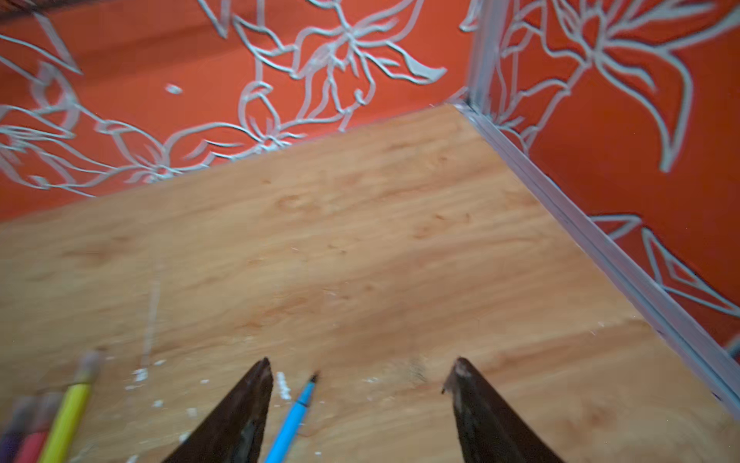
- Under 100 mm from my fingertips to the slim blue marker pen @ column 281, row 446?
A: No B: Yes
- A
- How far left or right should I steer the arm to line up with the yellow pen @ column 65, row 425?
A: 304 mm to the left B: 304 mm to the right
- A
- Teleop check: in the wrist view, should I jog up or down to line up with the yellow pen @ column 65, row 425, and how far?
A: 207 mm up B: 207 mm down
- B
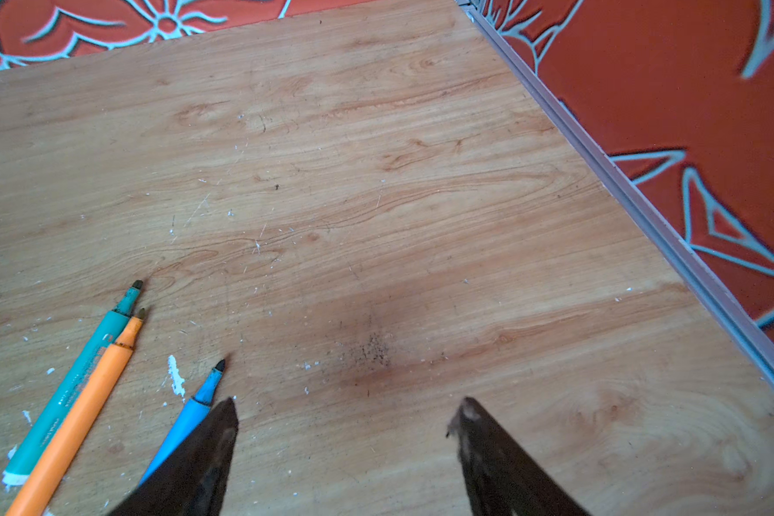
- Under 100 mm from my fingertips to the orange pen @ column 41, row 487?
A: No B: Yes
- A
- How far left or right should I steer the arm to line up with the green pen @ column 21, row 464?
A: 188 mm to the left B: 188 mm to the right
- A
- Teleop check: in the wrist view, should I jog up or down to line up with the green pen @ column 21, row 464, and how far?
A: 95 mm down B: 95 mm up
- A
